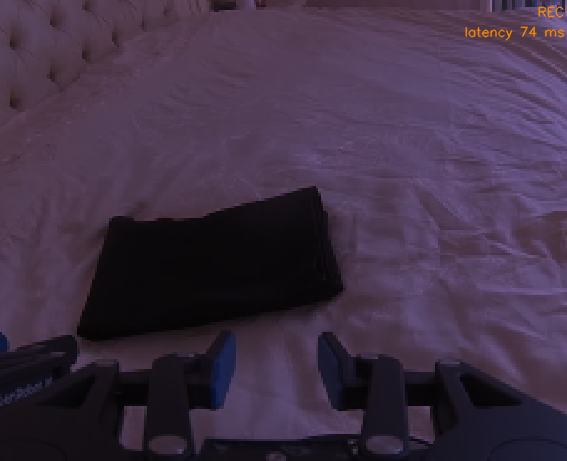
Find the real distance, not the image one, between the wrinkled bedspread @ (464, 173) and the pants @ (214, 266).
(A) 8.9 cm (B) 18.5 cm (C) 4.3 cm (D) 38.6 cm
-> D
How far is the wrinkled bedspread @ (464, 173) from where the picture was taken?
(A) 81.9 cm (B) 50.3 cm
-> B
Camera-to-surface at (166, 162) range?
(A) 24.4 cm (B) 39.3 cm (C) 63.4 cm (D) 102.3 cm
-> C
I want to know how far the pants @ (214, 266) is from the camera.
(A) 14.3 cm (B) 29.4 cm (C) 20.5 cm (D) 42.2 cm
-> D
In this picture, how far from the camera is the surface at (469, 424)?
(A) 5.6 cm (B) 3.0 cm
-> A
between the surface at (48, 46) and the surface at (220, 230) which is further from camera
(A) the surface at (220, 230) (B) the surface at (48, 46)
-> B
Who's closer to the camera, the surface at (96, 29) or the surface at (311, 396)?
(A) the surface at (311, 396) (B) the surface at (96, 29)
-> A
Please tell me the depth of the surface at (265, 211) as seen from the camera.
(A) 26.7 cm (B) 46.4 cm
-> B
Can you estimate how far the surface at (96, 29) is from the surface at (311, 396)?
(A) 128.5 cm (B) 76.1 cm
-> A
